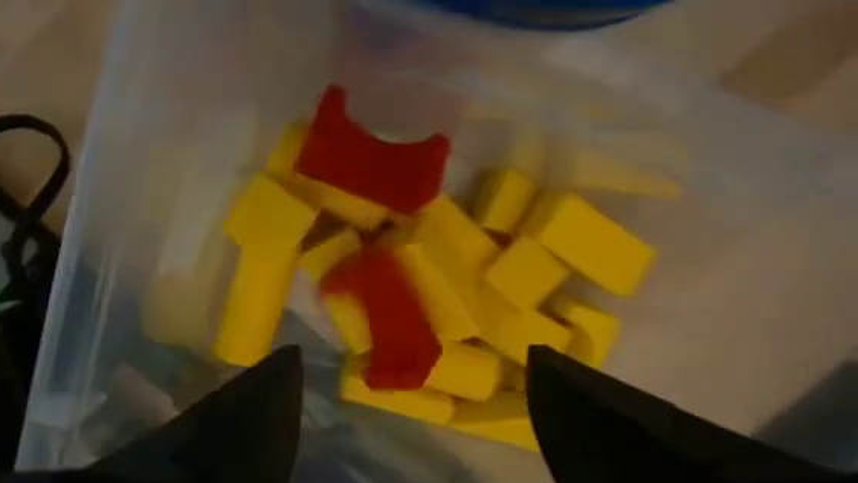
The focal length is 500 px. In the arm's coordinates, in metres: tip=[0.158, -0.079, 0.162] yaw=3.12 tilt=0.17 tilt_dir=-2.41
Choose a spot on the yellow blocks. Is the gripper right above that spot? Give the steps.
Yellow blocks: at (530, 272)
Spot straight below the gripper: (359, 256)
Gap right in the image: about 0.088 m
Gap up in the image: about -0.011 m
Image right, in the arm's axes = (cos(yaw), sin(yaw)) = (cos(3.12), sin(3.12)) = (-1.000, 0.022)
Image up, in the arm's axes = (-sin(yaw), cos(yaw)) = (-0.022, -1.000)
Move = gap right * image right + gap up * image up = 0.088 * (-1.000, 0.022) + (-0.011) * (-0.022, -1.000) = (-0.088, 0.013) m
Target = tip + move = (0.158, -0.079) + (-0.088, 0.013) = (0.070, -0.066) m
Distance to move = sqrt((-0.088)^2 + 0.013^2) = 0.089 m
Lined up (within 0.02 m)? 0.089 >= 0.02, so no
